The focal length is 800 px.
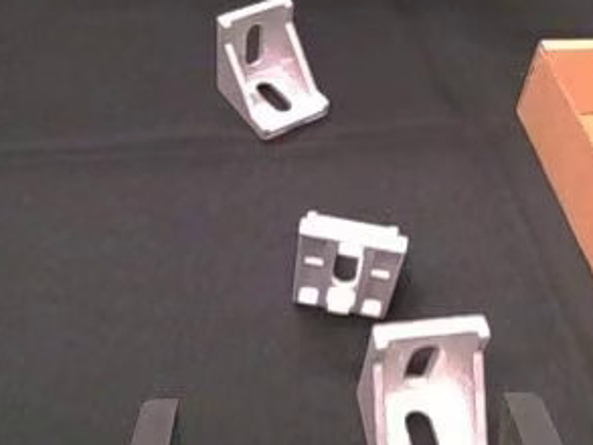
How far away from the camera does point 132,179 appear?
12.51 inches

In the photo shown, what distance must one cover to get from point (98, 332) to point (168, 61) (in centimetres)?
14.7

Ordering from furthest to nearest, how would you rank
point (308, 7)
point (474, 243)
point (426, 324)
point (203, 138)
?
point (308, 7) > point (203, 138) > point (474, 243) > point (426, 324)

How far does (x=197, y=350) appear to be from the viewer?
0.272 m

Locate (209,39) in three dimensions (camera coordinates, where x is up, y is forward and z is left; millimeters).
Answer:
(89, 381, 42)

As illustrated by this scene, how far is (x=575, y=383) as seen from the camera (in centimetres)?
27.7

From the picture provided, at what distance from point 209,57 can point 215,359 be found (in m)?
0.160

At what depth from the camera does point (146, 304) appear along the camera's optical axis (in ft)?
0.923

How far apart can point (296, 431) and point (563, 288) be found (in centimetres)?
11.7

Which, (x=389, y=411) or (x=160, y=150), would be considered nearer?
(x=389, y=411)

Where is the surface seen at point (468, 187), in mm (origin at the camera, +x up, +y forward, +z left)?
(15, 332, -71)

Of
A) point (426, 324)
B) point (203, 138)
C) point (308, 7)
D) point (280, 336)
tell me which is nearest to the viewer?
point (426, 324)

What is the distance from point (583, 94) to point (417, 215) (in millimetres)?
105

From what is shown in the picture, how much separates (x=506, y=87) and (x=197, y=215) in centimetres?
16.6

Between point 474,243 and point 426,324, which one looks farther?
point 474,243

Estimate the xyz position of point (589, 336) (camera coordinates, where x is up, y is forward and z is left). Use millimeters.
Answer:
(-40, 290, -104)

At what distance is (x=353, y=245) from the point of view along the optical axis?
0.256m

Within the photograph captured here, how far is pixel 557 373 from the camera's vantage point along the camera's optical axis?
279mm

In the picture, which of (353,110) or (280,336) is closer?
(280,336)

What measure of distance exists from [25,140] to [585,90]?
9.68 inches

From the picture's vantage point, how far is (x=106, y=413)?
25.4 cm

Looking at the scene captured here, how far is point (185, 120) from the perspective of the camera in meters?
0.342

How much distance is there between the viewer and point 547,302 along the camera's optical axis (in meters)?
0.298
